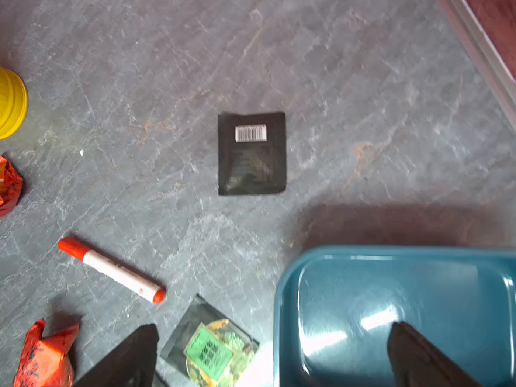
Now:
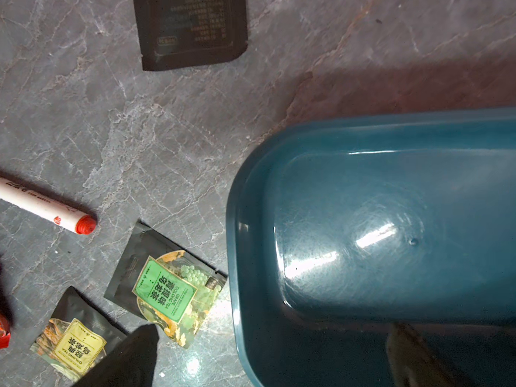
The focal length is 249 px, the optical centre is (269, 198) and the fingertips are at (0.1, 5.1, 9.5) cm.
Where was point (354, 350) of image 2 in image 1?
out of view
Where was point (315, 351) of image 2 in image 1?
out of view
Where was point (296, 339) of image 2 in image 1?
out of view
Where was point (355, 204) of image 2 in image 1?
[356, 293]
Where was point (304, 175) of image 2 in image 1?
[320, 270]
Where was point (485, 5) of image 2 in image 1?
[428, 176]
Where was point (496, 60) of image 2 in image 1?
[438, 206]
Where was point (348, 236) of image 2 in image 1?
[351, 316]
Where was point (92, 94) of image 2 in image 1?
[180, 205]
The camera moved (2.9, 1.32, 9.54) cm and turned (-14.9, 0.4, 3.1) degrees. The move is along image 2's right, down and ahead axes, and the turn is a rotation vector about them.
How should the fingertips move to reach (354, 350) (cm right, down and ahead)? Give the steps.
In image 1: out of view, so can't triangulate
Depth: about 19.4 cm
Right of the camera: about 6.6 cm
Down from the camera: about 11.1 cm
Offset = (right, down, depth) - fingertips = (6.6, 11.1, 19.4) - (0.1, 5.1, 9.5) = (6.5, 6.0, 9.9) cm
If I closed now, would that point be between the fingertips? no
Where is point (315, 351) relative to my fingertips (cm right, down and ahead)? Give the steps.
In image 1: out of view, so can't triangulate
Depth: about 19.3 cm
Right of the camera: about 3.6 cm
Down from the camera: about 11.1 cm
Offset = (right, down, depth) - fingertips = (3.6, 11.1, 19.3) - (0.1, 5.1, 9.5) = (3.5, 6.0, 9.8) cm
If I closed now, would that point be between the fingertips? no
